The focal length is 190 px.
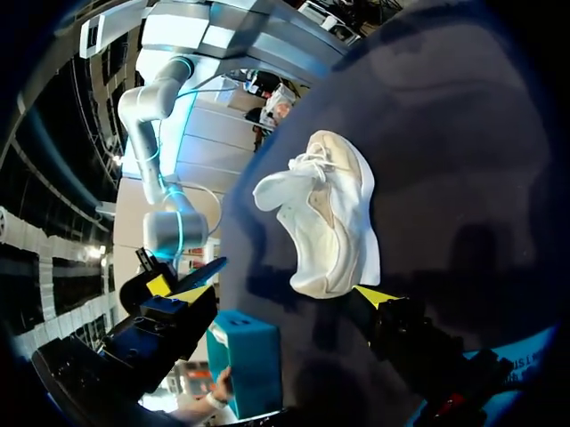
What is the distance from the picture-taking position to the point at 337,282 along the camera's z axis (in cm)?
20.5

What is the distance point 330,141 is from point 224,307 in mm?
917

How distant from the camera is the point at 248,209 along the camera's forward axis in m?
0.720

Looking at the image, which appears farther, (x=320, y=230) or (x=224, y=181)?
(x=224, y=181)

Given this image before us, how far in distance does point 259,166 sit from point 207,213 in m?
1.750

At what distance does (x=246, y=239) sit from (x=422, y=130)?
650 millimetres

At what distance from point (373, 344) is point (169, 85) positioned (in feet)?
2.225

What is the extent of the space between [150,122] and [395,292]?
0.766 m

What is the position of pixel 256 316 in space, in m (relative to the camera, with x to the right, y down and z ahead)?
(-0.086, 0.318, 0.547)

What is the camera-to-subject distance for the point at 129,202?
1663mm

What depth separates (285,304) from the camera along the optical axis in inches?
16.87

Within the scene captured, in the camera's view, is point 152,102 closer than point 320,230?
No

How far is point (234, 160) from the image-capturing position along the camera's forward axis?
257.4 cm

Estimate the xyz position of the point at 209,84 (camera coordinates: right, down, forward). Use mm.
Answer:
(-1165, -2107, 2260)

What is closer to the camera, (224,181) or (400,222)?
(400,222)

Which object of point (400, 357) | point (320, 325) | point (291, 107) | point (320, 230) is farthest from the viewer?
point (291, 107)

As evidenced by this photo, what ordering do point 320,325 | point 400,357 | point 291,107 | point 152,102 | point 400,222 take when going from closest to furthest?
point 400,357 < point 400,222 < point 320,325 < point 152,102 < point 291,107

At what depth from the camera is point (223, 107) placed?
8.613ft

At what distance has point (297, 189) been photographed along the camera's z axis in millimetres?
260

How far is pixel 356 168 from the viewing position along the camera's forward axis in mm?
259

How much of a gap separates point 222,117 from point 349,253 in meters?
2.997

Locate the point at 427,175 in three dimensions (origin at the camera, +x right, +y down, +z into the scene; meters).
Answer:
(0.191, -0.057, 0.193)

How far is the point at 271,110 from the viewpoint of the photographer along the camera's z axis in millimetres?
2238
